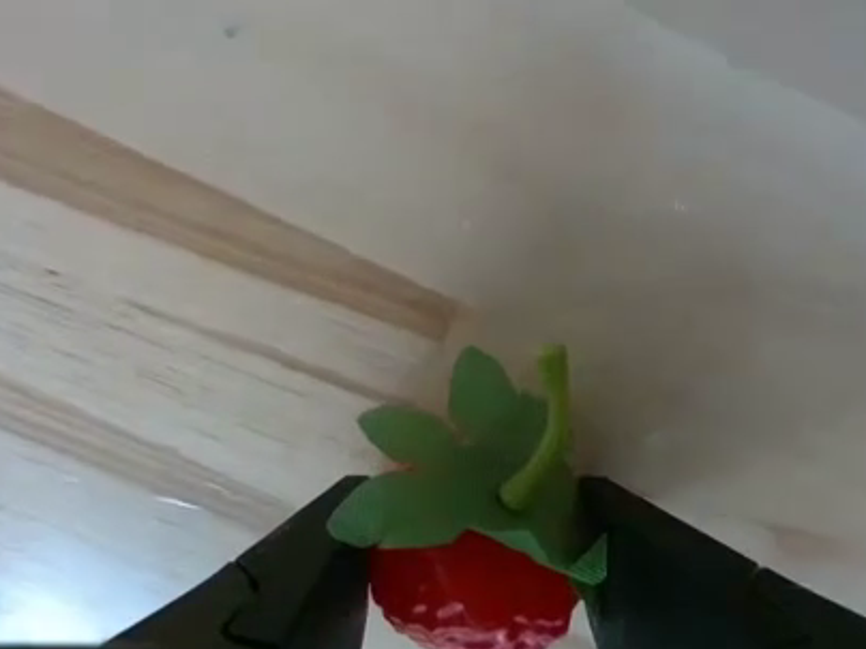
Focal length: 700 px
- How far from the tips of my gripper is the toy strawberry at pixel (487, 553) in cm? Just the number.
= 1.6
